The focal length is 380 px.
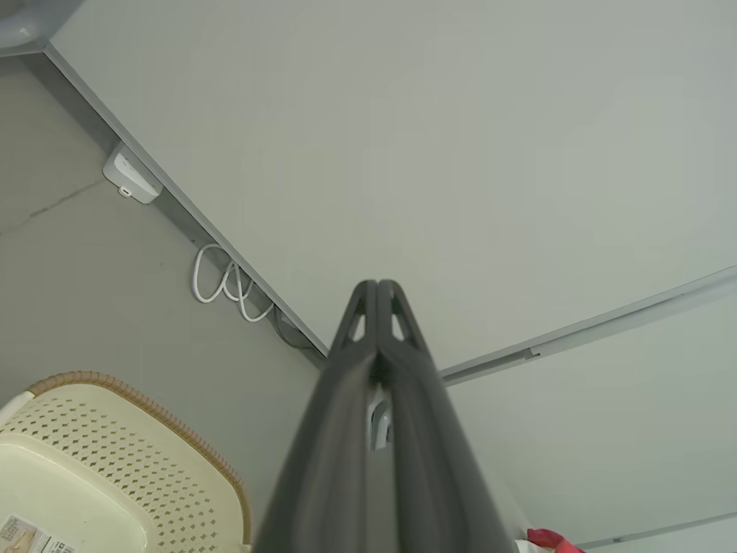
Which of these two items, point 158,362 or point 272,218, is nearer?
point 158,362

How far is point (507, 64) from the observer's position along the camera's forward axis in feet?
1.728

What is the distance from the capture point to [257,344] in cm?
82.2

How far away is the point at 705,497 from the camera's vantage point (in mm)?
1191

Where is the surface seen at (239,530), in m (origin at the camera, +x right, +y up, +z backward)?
(-0.150, -0.295, -0.446)

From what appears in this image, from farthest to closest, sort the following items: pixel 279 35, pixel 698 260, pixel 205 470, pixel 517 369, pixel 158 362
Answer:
pixel 517 369, pixel 698 260, pixel 158 362, pixel 279 35, pixel 205 470

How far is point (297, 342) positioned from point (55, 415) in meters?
0.564

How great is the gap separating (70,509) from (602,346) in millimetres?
970

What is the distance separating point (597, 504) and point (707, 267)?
3.228ft

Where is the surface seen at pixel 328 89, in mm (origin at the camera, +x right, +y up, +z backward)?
(-62, 286, -567)

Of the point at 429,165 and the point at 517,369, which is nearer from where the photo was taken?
the point at 429,165

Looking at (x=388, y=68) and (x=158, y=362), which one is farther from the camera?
(x=158, y=362)

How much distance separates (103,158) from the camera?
2.177 ft

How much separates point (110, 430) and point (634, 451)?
1288 millimetres

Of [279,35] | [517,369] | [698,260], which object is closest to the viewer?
[279,35]

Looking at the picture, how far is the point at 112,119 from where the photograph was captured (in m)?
0.619

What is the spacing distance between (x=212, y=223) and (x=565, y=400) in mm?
939

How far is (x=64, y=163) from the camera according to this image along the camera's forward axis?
59.6 centimetres

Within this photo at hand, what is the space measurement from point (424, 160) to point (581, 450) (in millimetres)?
993

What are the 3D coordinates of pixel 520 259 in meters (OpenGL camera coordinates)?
(0.293, 0.034, -0.718)

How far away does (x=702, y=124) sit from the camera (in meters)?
0.549

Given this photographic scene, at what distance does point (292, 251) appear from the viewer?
0.746m

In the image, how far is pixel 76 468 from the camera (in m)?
0.441
